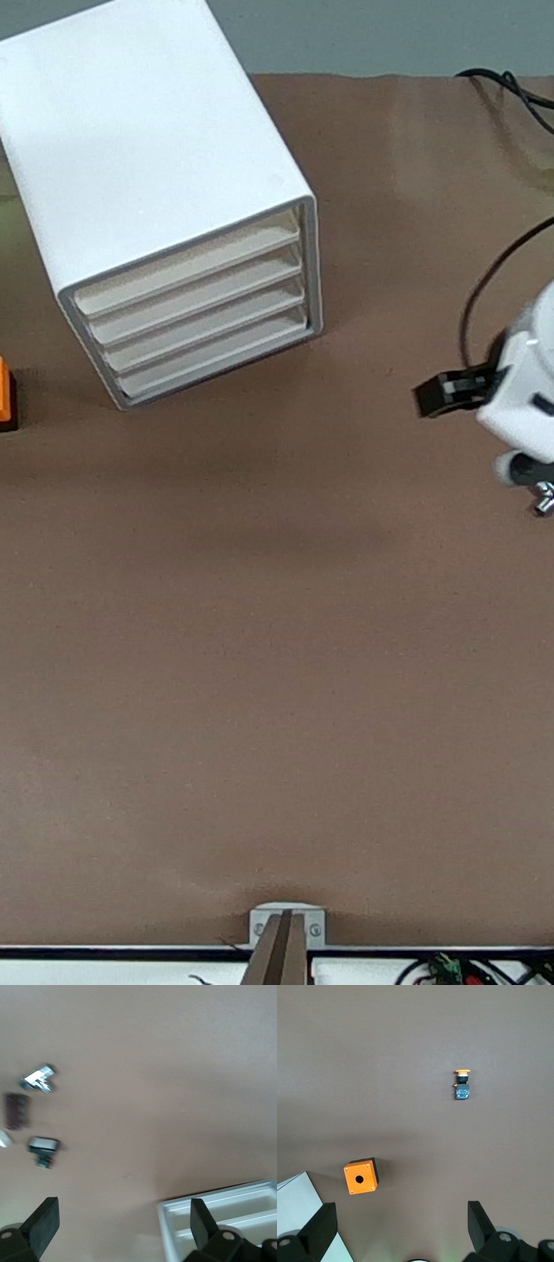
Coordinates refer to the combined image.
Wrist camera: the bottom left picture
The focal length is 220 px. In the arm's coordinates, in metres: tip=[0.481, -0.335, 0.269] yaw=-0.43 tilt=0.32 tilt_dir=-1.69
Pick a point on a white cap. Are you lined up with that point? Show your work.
White cap: pixel (43, 1147)
Going straight down, the gripper lands at: (117, 1102)
Error right in the image ≈ -0.140 m
Error up in the image ≈ -0.071 m
Image right, in the arm's axes = (cos(yaw), sin(yaw)) = (cos(-0.43), sin(-0.43)) = (0.909, -0.417)
Image up, in the arm's axes = (-sin(yaw), cos(yaw)) = (0.417, 0.909)
Move = error right * image right + error up * image up = -0.140 * (0.909, -0.417) + (-0.071) * (0.417, 0.909) = (-0.157, -0.006) m
Goal = tip + move = (0.481, -0.335) + (-0.157, -0.006) = (0.324, -0.341) m
Length of the move = sqrt((-0.157)^2 + (-0.006)^2) = 0.157 m
Lined up (within 0.02 m)? 0.157 >= 0.02, so no
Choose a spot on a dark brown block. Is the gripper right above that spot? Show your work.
Dark brown block: pixel (15, 1111)
Going straight down, the gripper lands at: (117, 1102)
Error right in the image ≈ -0.175 m
Error up in the image ≈ 0.001 m
Image right, in the arm's axes = (cos(yaw), sin(yaw)) = (cos(-0.43), sin(-0.43)) = (0.909, -0.417)
Image up, in the arm's axes = (-sin(yaw), cos(yaw)) = (0.417, 0.909)
Move = error right * image right + error up * image up = -0.175 * (0.909, -0.417) + 0.001 * (0.417, 0.909) = (-0.159, 0.074) m
Goal = tip + move = (0.481, -0.335) + (-0.159, 0.074) = (0.322, -0.261) m
Length of the move = sqrt((-0.159)^2 + 0.074^2) = 0.175 m
Lined up (within 0.02 m)? 0.175 >= 0.02, so no
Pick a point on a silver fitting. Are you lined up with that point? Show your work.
Silver fitting: pixel (38, 1079)
Going straight down, the gripper lands at: (117, 1102)
Error right in the image ≈ -0.127 m
Error up in the image ≈ 0.053 m
Image right, in the arm's axes = (cos(yaw), sin(yaw)) = (cos(-0.43), sin(-0.43)) = (0.909, -0.417)
Image up, in the arm's axes = (-sin(yaw), cos(yaw)) = (0.417, 0.909)
Move = error right * image right + error up * image up = -0.127 * (0.909, -0.417) + 0.053 * (0.417, 0.909) = (-0.093, 0.101) m
Goal = tip + move = (0.481, -0.335) + (-0.093, 0.101) = (0.388, -0.234) m
Length of the move = sqrt((-0.093)^2 + 0.101^2) = 0.137 m
Lined up (within 0.02 m)? 0.137 >= 0.02, so no
